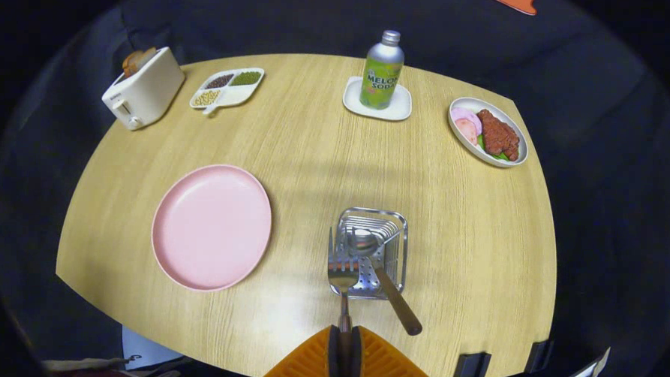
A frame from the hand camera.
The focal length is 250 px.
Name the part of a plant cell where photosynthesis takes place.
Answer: Photosynthesis takes place in the chloroplasts.
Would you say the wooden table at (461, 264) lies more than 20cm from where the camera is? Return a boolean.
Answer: true
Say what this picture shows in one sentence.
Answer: A gripper with orange fingers reaches over a light wooden table set with a plate, a drink bottle, a toaster, some food and a metal basket of utensils.
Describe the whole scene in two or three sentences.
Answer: A light wood-coloured table with curved edges stands against dark surroundings, seen from above a gripper with orange fingers. On it are a round pink plate, a metal basket with utensils, a white toaster with bread, and a white divided dish of small foods. A green and silver bottle stands on a small white dish, and a bowl of food sits near the right side.
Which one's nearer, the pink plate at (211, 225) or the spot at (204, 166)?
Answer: pink plate at (211, 225)
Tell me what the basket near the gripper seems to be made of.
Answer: It seems to be made of shiny metal.
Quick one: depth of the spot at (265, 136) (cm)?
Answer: 41.3
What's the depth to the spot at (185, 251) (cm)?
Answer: 30.5
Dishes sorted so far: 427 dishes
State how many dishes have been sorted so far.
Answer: 427 dishes
